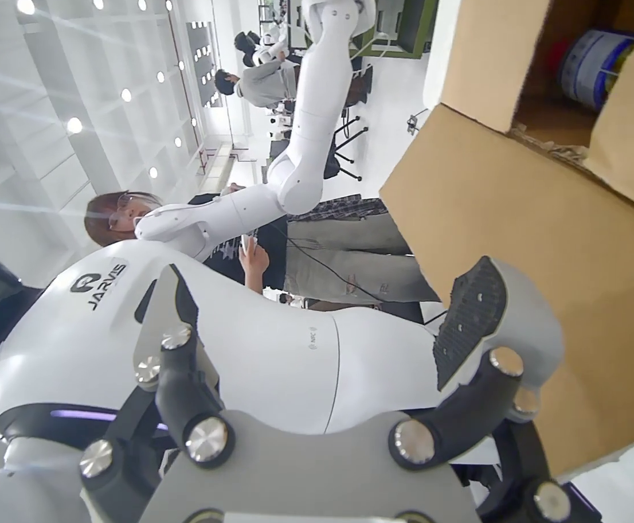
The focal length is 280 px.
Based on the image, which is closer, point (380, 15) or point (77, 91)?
point (380, 15)

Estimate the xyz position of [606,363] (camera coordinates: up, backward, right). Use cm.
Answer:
(-5.4, -12.9, 15.2)

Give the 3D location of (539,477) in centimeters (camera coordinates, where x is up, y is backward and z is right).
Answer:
(-5.3, -6.0, 5.4)

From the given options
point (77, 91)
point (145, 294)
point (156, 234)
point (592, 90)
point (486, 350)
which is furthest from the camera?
point (77, 91)

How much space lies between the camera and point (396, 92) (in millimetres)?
2067

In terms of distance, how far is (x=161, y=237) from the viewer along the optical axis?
0.526 meters

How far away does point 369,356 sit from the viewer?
0.404 m

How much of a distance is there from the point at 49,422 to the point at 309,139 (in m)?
0.506

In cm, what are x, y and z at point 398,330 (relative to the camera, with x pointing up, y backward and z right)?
(-11.7, -45.5, 13.3)

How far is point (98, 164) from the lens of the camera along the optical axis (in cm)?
443.0

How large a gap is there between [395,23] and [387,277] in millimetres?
1558

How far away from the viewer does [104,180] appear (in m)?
4.543

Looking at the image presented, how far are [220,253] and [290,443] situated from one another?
0.876 meters

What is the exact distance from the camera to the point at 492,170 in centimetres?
20.7

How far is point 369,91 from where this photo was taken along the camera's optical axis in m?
2.579

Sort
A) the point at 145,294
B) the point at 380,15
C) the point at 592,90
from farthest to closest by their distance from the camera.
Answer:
the point at 380,15
the point at 145,294
the point at 592,90

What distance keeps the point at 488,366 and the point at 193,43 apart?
23.820ft

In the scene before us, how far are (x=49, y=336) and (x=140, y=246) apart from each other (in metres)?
0.158

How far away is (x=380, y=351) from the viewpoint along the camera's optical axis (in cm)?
41.3

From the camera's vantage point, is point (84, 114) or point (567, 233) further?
point (84, 114)

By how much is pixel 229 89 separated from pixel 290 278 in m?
2.471

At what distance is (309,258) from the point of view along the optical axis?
0.935 meters

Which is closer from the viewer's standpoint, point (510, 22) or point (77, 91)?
point (510, 22)
